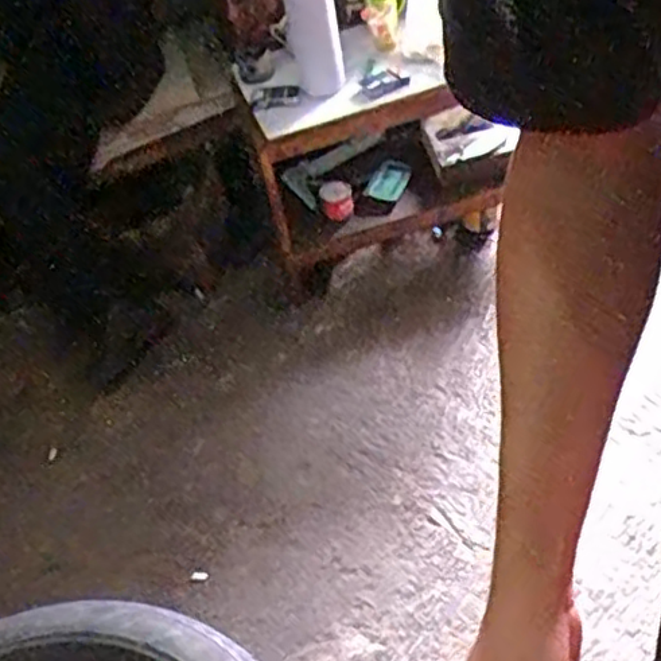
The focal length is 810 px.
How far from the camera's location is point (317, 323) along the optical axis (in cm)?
172.7

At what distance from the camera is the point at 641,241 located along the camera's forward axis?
0.47 m

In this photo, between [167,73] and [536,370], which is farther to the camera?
[167,73]

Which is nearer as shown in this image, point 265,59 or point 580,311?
point 580,311

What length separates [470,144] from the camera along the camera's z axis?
176.9 cm

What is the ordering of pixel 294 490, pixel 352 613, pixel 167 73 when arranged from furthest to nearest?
1. pixel 167 73
2. pixel 294 490
3. pixel 352 613

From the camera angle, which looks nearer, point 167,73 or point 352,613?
point 352,613

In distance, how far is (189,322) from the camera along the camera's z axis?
1663mm

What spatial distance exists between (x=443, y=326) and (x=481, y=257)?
0.20 m

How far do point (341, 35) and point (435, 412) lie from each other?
0.75 m

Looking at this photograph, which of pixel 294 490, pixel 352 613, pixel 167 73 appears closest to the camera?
pixel 352 613

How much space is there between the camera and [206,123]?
5.257 ft

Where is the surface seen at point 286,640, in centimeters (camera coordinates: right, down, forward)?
(-7.3, 50.8, 132.1)

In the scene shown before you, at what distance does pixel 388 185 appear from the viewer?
5.716 ft

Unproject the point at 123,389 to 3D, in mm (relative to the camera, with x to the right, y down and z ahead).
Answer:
(-414, 118, 1607)

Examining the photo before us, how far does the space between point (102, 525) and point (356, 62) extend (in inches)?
39.97

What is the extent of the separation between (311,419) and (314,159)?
0.54 meters

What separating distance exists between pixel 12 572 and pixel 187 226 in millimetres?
767

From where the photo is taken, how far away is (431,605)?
4.342ft

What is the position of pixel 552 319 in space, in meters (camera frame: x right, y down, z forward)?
(0.133, -0.006, 0.480)

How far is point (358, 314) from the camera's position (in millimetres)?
1724

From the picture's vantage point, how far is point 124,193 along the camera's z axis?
1600 millimetres

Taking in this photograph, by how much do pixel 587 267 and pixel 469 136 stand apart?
1.36m
